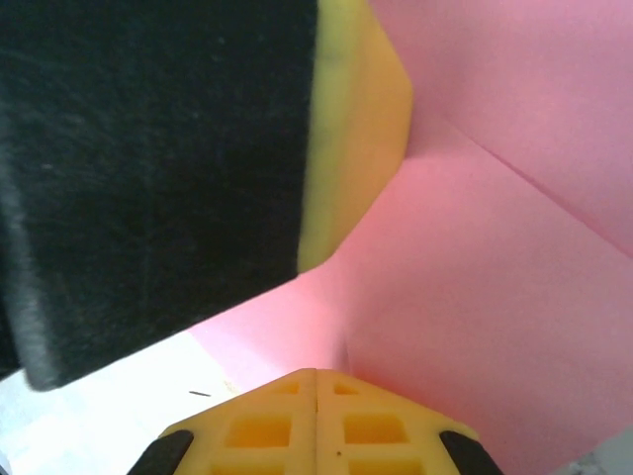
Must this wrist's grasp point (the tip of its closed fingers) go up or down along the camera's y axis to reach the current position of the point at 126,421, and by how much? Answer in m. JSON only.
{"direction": "down", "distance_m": 0.037}

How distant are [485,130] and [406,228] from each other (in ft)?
0.079

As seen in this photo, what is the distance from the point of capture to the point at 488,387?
0.263 feet

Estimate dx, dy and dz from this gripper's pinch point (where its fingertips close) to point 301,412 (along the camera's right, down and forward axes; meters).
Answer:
(-0.003, -0.005, -0.023)

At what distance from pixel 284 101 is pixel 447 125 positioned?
0.045m

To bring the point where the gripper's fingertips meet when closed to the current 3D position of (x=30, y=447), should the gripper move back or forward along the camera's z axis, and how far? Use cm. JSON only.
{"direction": "forward", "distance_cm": 11.5}

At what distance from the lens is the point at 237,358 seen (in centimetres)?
11.6

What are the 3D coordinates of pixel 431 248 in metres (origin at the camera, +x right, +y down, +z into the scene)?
(0.024, 0.001, 0.081)

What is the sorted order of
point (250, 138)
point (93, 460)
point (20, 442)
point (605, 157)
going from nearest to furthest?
point (250, 138)
point (605, 157)
point (93, 460)
point (20, 442)

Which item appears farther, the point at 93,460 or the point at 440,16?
the point at 93,460

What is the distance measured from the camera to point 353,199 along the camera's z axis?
0.197 ft

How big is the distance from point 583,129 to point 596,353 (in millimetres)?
40

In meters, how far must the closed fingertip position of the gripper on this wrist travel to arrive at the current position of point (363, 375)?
0.011

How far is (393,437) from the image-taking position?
0.232ft

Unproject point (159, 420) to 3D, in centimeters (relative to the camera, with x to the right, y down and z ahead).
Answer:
(-5.8, 6.6, 14.3)

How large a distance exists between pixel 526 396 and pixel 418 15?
77mm

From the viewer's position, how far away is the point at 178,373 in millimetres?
132

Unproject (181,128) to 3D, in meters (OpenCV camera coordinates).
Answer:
(-0.012, -0.010, 0.035)

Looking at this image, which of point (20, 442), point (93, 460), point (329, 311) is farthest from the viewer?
point (20, 442)

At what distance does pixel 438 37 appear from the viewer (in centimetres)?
7.2

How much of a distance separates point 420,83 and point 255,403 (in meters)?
0.069

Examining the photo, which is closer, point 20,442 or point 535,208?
point 535,208

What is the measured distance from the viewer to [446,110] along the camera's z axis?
74 millimetres

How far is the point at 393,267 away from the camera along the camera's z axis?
86 mm

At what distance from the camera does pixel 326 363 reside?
0.327ft
